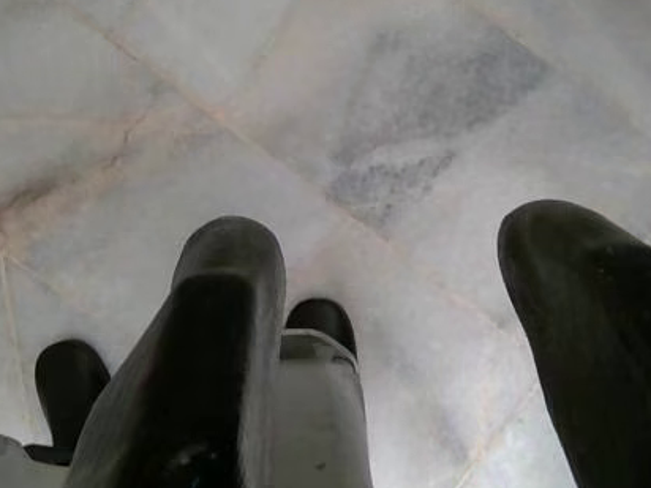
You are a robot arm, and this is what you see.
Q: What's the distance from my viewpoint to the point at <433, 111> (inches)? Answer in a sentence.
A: The camera sees the point at <433, 111> at a depth of 25.2 inches.
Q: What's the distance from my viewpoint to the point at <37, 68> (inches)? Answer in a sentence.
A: The camera sees the point at <37, 68> at a depth of 25.6 inches.
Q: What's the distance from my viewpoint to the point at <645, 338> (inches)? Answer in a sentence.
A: The camera sees the point at <645, 338> at a depth of 2.5 inches.
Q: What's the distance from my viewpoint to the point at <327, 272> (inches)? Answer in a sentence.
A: The camera sees the point at <327, 272> at a depth of 25.1 inches.
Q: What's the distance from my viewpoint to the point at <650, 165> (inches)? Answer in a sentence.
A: The camera sees the point at <650, 165> at a depth of 25.1 inches.
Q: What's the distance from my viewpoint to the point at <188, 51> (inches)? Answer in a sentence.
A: The camera sees the point at <188, 51> at a depth of 25.4 inches.
